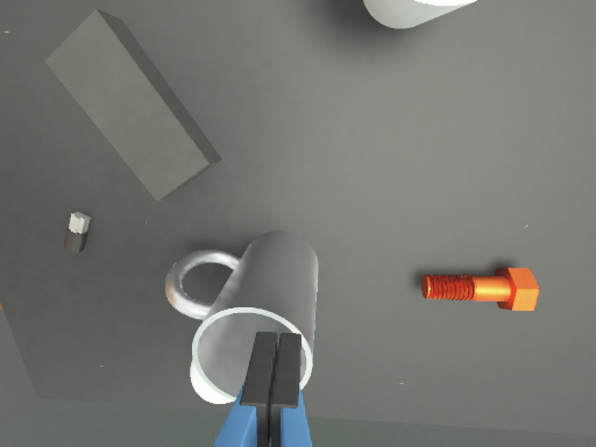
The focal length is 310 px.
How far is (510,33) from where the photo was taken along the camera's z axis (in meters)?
0.202

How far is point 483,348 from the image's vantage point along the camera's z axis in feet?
0.921

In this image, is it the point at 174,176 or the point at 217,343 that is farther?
the point at 174,176

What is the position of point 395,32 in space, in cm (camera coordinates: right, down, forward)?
(6.5, -12.7, 20.7)

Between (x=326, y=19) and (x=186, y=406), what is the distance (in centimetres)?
38.6

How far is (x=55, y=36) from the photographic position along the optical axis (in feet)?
0.746

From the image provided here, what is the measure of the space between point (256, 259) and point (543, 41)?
0.770 feet

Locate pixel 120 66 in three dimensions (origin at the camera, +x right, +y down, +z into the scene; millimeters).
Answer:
(-116, -102, 203)

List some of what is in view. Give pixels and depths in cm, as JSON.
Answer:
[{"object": "box", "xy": [132, 105], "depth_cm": 21.1}, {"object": "plug", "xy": [77, 233], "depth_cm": 26.8}, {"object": "mug", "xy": [253, 288], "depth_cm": 17.4}, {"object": "bolt", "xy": [499, 288], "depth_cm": 23.5}]

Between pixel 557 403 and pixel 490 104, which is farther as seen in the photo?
pixel 557 403

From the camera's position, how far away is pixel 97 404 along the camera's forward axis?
1493 millimetres

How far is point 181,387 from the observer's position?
33.0cm

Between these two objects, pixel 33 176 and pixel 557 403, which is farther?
pixel 557 403

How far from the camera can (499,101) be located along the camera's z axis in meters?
0.215

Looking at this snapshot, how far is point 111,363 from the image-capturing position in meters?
0.328

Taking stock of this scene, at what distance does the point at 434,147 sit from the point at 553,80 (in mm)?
83

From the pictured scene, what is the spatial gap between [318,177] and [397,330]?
157mm

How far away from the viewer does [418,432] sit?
53.84 inches
